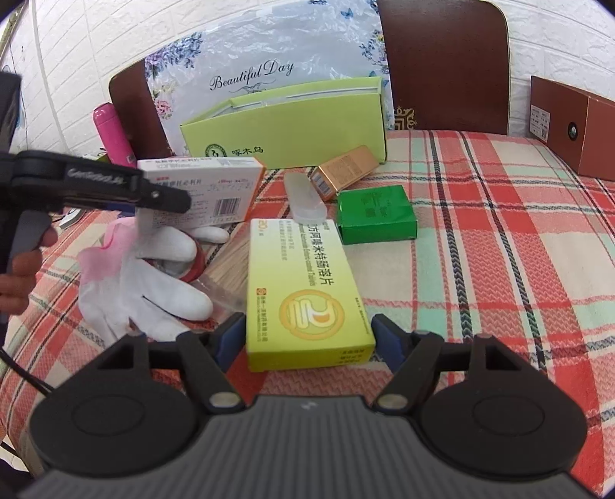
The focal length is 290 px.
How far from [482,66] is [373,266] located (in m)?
0.40

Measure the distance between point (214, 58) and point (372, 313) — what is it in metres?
0.52

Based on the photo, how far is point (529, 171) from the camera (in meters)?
0.27

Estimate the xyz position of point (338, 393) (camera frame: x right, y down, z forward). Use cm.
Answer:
(1.6, 7.7, 14.0)

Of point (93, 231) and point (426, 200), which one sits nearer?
point (426, 200)

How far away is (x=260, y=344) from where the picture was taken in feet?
0.37

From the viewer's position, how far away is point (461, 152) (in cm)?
32.5

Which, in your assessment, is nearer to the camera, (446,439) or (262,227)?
(446,439)

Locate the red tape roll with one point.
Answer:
[194,265]

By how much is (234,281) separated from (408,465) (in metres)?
0.20

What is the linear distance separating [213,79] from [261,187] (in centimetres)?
30.2

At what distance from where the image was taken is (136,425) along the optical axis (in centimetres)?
4.2

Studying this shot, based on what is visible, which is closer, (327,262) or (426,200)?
(327,262)

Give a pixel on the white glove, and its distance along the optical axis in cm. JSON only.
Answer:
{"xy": [154, 284], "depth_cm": 17.5}

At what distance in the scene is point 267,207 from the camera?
11.82 inches

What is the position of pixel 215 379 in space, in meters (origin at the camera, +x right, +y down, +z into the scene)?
(-0.024, 0.033, 0.064)

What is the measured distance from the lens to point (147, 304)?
0.17 m

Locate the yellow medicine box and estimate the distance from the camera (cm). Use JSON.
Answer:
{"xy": [306, 292], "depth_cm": 14.0}

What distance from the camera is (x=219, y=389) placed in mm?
60

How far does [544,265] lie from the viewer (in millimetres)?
171
